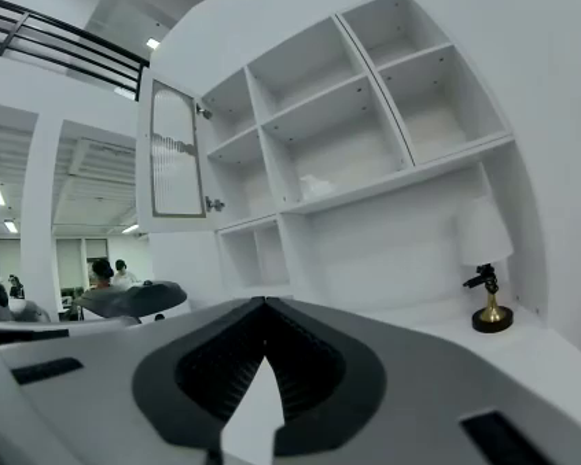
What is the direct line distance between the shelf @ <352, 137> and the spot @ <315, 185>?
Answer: 319 millimetres.
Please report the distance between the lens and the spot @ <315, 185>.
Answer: 649 millimetres.
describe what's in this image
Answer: A wrist or gripper camera view of a white cabinet with mostly empty compartments and an open glass-paneled door, a small lamp on the right, and people in the background on the left.
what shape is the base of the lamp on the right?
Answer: round, like a disc
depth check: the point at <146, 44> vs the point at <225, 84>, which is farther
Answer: The point at <146, 44>.
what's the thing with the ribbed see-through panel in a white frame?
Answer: an open cabinet door
